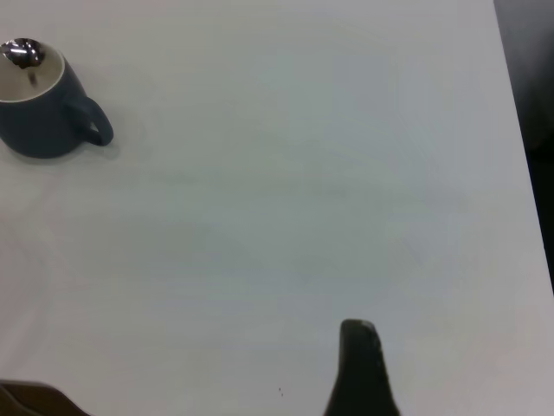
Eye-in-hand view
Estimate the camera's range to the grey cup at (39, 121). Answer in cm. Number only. 50.6
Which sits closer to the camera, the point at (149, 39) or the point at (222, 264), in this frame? point at (222, 264)
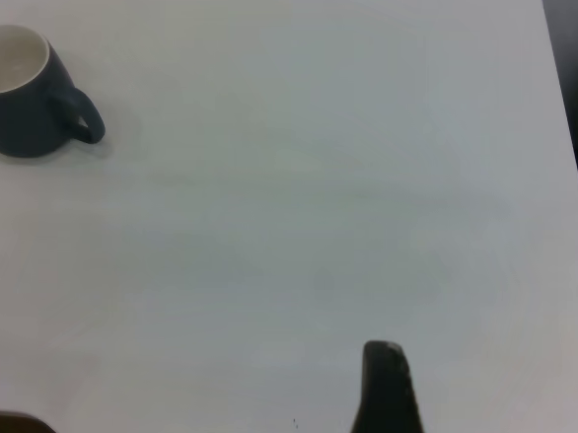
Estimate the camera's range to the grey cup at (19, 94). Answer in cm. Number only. 48.7
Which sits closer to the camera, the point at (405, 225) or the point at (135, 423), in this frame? point at (135, 423)
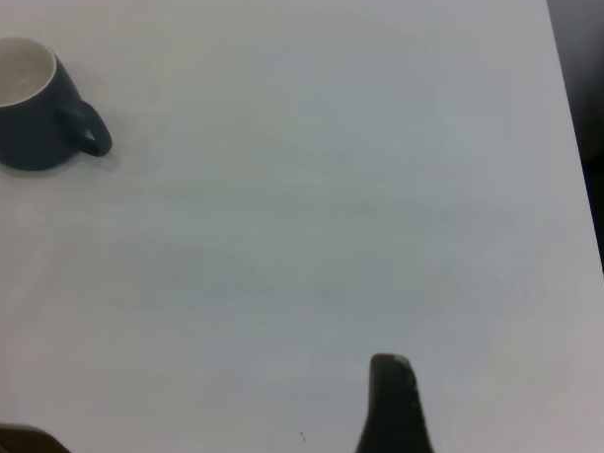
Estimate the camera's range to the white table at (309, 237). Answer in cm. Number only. 53.0
